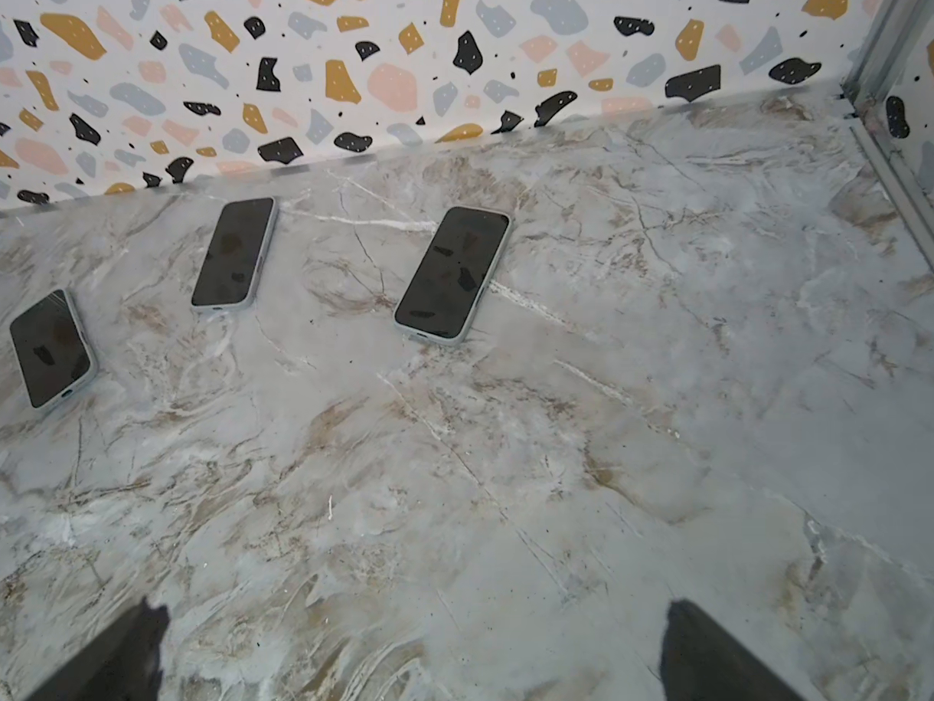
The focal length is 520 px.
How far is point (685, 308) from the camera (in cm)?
44.0
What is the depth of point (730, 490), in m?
0.362
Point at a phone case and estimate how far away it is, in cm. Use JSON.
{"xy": [410, 329], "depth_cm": 48.3}
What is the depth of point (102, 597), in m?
0.425
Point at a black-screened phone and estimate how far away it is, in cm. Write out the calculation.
Location: (53, 355)
Edges: (18, 360), (82, 335)
Apparent size = sqrt((82 - 18)**2 + (360 - 335)**2) = 69 px
True size ~ 7.7 cm
Depth = focal length * true size / apparent size = 520 * 7.7 / 69 = 58.0 cm
